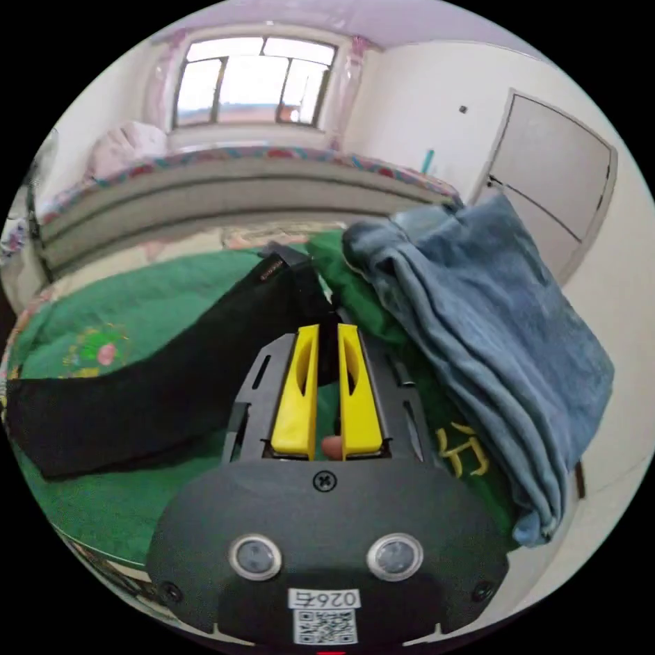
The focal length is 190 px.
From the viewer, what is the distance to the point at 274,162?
2.946 feet

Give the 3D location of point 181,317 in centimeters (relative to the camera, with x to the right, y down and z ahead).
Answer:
(-33.5, -2.5, 37.6)

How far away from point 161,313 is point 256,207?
102.6 centimetres

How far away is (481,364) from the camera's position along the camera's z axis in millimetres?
117

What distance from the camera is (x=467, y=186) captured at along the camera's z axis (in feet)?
4.934

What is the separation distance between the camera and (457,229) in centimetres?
18.4

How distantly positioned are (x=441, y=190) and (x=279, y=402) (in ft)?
8.157

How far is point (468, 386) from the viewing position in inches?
4.67

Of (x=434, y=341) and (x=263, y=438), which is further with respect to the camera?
(x=434, y=341)

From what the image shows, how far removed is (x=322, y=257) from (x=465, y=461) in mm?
275

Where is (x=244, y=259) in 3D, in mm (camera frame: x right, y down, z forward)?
(-254, -209, 547)

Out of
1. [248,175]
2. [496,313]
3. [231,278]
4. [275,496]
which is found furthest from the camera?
[248,175]

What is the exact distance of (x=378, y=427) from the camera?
6.3 centimetres

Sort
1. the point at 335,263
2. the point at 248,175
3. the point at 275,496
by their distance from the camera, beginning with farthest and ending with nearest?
the point at 248,175 > the point at 335,263 > the point at 275,496

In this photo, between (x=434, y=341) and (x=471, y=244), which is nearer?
(x=434, y=341)

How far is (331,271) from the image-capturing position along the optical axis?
23.7 cm

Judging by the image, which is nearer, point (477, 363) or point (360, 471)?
point (360, 471)

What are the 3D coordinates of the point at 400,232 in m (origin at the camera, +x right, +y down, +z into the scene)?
(0.078, -0.103, 0.188)

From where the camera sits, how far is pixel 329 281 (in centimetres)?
23.7

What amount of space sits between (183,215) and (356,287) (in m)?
1.296

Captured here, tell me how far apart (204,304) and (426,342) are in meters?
0.469

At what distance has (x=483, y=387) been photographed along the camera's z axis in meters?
0.109

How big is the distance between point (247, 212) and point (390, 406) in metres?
1.378
